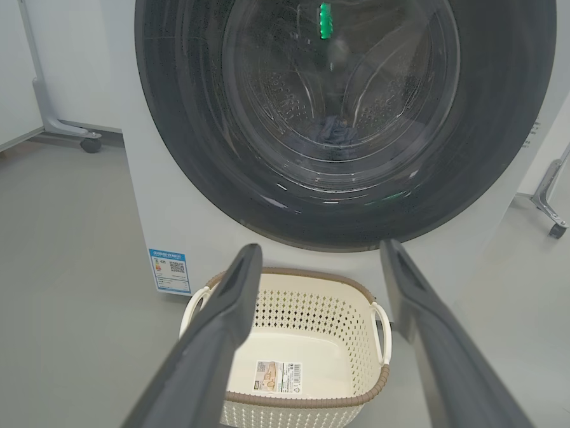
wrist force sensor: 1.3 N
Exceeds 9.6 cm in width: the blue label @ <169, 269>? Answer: Nope.
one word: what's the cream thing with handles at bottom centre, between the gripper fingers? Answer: basket
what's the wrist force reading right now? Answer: The wrist force sensor reads 1.3 N.
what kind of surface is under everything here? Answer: plain grey floor
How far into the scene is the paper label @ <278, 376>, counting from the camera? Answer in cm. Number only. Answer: 53.3
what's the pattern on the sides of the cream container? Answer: rows of small holes
